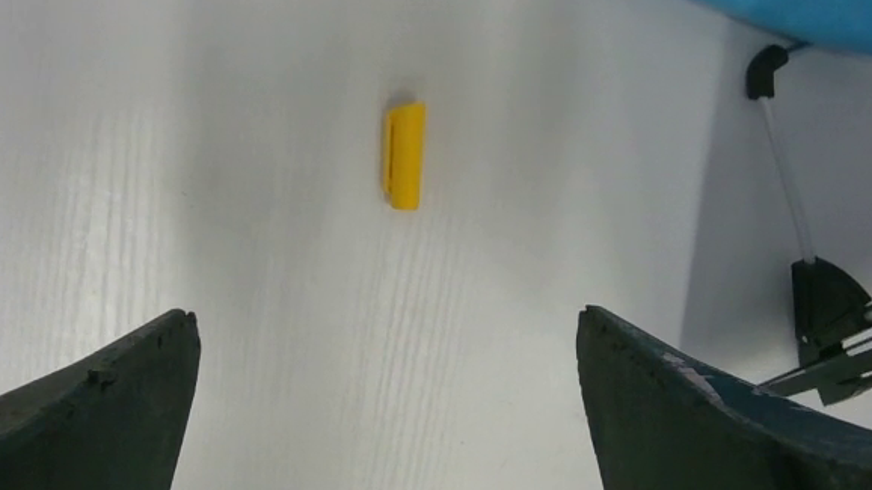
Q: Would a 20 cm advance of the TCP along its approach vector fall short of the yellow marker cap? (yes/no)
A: no
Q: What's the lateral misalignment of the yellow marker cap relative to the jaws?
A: 0.8 cm to the right
